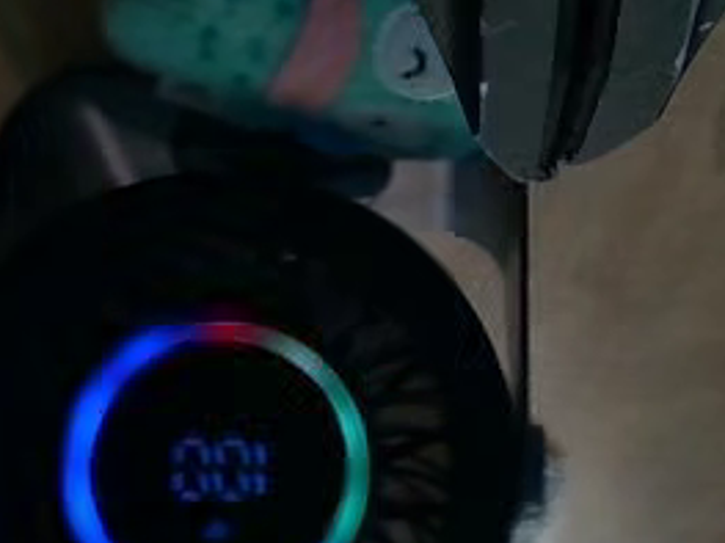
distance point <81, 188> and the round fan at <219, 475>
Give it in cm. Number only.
9
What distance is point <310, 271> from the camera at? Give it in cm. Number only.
27
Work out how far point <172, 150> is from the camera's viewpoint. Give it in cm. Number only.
32
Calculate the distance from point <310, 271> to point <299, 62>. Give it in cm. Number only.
5
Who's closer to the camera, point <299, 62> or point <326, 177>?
point <299, 62>
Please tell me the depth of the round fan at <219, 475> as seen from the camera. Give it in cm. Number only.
27
